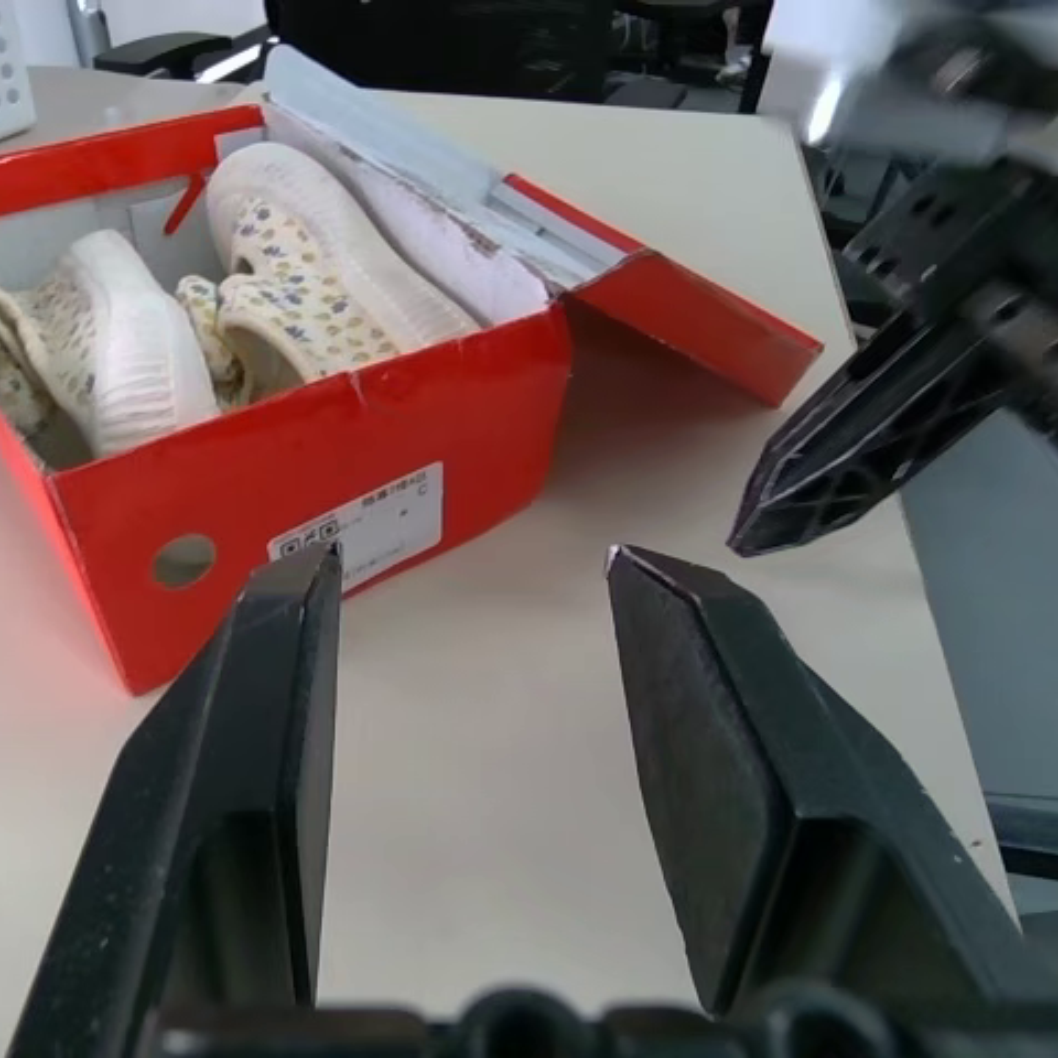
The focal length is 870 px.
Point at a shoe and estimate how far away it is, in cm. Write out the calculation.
Position in the image: (111, 347)
Opposite edges: (21, 367), (179, 305)
Apparent size = sqrt((179 - 21)^2 + (367 - 305)^2) = 170 px
Actual size: about 5.2 cm
Distance = focal length * actual size / apparent size = 870 * 5.2 / 170 = 26.6 cm
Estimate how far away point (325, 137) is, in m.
0.315
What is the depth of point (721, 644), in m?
0.073
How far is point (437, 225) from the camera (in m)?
0.279
